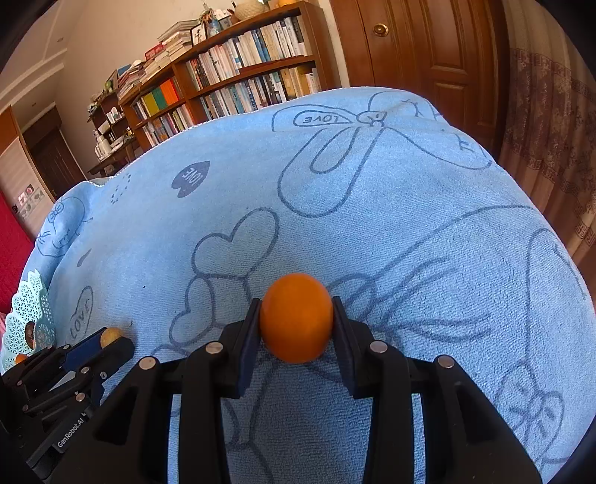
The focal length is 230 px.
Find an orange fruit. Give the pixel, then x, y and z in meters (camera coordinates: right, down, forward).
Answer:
(295, 316), at (0.000, 0.030, 0.095)

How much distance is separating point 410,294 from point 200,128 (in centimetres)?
40.9

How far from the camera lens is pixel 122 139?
1.48 meters

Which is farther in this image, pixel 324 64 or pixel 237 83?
pixel 237 83

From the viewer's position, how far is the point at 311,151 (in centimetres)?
22.5

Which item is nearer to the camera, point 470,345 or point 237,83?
point 470,345

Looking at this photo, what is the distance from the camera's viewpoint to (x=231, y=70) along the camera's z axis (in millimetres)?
895

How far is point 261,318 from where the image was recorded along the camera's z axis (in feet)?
0.34

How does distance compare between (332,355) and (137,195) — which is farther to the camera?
(137,195)

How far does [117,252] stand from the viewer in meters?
0.21

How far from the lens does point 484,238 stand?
4.69 inches

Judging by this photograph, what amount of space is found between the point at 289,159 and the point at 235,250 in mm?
119

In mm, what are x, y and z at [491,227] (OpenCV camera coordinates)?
(144, -13, 122)

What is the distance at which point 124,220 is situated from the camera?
260 mm

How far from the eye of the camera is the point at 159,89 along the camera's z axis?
1.12 m

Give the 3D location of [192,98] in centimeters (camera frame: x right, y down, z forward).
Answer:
(-61.0, -86.9, 104.9)

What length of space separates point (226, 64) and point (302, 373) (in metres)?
1.31

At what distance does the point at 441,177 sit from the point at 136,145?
2157 mm
